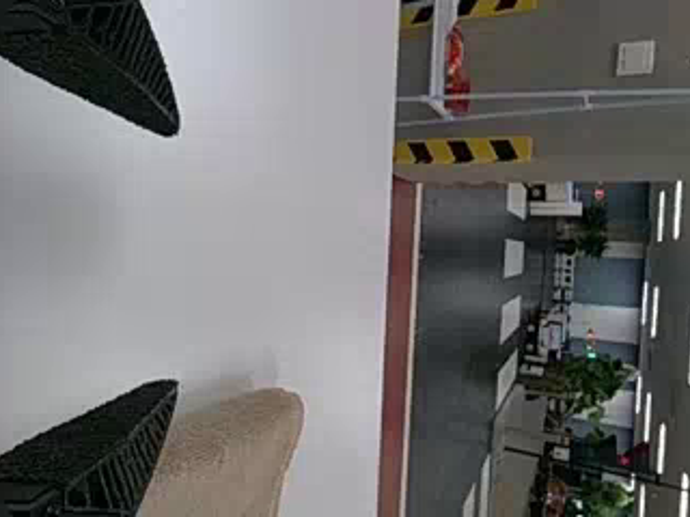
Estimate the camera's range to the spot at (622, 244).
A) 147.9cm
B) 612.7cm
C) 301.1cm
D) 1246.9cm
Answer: D) 1246.9cm
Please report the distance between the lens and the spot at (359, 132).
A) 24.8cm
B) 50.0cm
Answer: B) 50.0cm
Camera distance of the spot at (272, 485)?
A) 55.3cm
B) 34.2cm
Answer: B) 34.2cm
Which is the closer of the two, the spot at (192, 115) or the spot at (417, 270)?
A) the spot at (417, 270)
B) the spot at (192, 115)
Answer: B) the spot at (192, 115)
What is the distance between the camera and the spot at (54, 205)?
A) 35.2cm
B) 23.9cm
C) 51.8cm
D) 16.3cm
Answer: B) 23.9cm
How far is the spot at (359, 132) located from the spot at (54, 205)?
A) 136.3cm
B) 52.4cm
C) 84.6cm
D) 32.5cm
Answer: D) 32.5cm
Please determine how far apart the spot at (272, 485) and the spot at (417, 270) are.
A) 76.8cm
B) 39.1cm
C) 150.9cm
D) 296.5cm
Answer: D) 296.5cm
